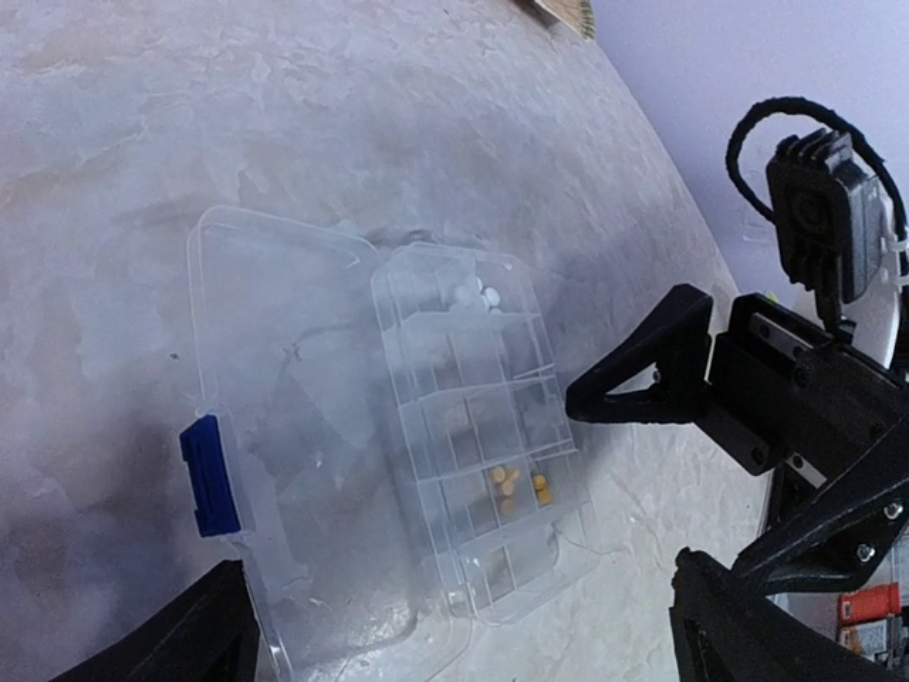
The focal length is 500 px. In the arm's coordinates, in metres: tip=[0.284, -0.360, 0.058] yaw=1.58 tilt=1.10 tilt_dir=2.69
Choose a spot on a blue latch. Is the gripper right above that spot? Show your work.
Blue latch: at (200, 441)
Spot straight below the gripper: (344, 585)
Offset right in the image ≈ -0.049 m
Offset up in the image ≈ 0.030 m
Image right, in the arm's axes = (cos(yaw), sin(yaw)) = (cos(1.58), sin(1.58)) = (-0.009, 1.000)
Image up, in the arm's axes = (-sin(yaw), cos(yaw)) = (-1.000, -0.009)
Move = offset right * image right + offset up * image up = -0.049 * (-0.009, 1.000) + 0.030 * (-1.000, -0.009) = (-0.030, -0.049) m
Goal = tip + move = (0.284, -0.360) + (-0.030, -0.049) = (0.254, -0.409) m
Distance to move = sqrt((-0.030)^2 + (-0.049)^2) = 0.057 m
Lined up (within 0.02 m)? 0.057 >= 0.02, so no
